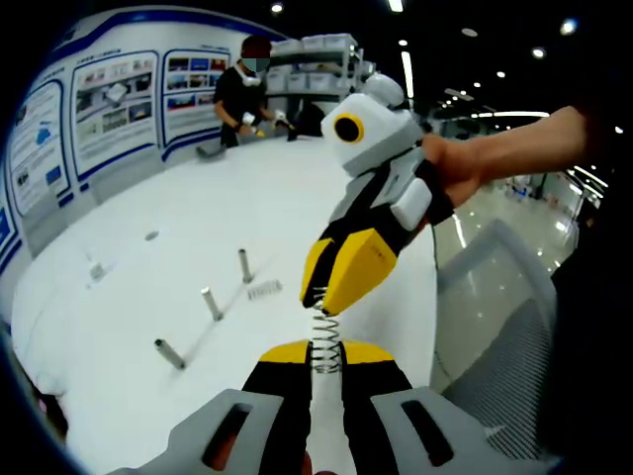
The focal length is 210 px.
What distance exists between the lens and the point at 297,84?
6.653 feet

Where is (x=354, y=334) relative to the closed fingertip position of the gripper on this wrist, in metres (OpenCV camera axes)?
(0.041, 0.060, 0.132)

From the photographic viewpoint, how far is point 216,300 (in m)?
0.271

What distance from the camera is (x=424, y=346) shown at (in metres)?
0.230

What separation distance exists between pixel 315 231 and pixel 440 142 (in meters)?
0.317

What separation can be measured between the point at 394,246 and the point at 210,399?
0.236m

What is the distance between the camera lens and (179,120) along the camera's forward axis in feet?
5.087

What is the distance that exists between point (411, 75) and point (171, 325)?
652.0 cm

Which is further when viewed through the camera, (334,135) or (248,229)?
(248,229)

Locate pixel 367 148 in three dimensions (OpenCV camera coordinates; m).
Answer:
(0.038, -0.075, 0.154)

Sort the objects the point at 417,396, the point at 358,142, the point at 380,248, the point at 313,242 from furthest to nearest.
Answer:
the point at 313,242 > the point at 358,142 > the point at 380,248 > the point at 417,396

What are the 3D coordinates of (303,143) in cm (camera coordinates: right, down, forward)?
(-11.4, -67.3, 132.4)

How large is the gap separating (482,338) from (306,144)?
53.77 inches

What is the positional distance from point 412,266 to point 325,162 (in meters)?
0.698

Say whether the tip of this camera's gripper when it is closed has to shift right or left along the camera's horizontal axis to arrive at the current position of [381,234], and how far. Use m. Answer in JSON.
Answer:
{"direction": "right", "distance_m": 0.029}

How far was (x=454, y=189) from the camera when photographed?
16.8 centimetres

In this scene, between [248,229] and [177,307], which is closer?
[177,307]

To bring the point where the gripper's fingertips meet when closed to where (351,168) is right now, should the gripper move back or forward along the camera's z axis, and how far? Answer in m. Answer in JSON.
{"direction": "forward", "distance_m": 0.064}

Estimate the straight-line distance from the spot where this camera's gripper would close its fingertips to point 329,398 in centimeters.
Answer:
12.5

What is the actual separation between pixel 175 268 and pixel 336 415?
0.339 metres

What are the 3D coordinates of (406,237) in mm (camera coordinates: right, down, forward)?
(52, -3, 118)

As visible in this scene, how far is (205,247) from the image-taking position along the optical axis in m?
0.363

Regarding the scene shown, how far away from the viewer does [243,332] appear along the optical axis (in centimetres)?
23.7

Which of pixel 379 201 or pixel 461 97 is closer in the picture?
pixel 379 201

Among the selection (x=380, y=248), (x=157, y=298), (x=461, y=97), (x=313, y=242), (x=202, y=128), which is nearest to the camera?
(x=380, y=248)

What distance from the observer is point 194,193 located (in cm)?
57.3

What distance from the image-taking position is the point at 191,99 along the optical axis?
1.541 meters
